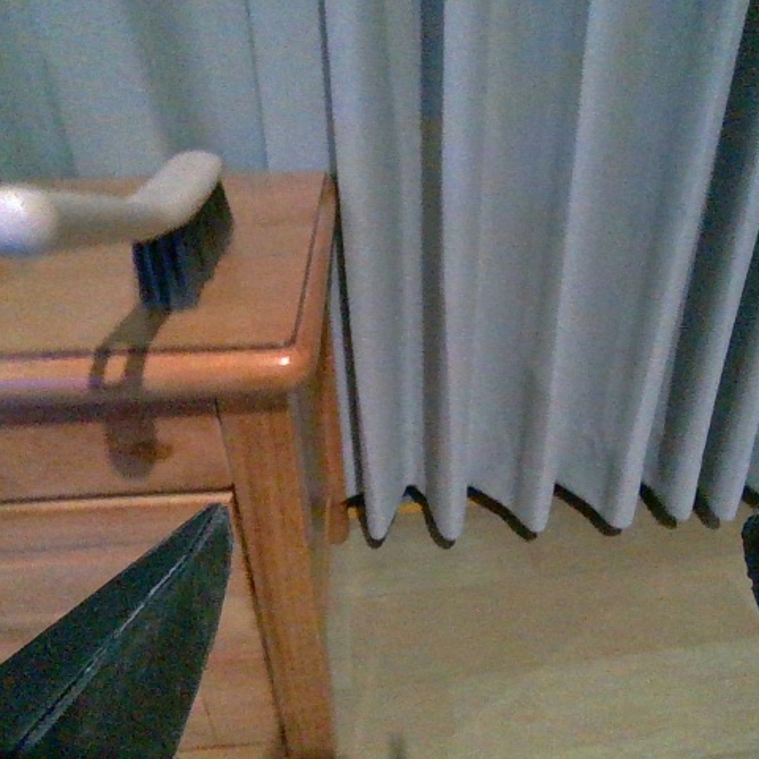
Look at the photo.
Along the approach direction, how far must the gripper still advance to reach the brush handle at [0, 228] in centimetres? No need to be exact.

14

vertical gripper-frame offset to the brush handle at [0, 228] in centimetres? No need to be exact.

1 up

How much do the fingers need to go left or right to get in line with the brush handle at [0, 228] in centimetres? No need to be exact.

16 to the left

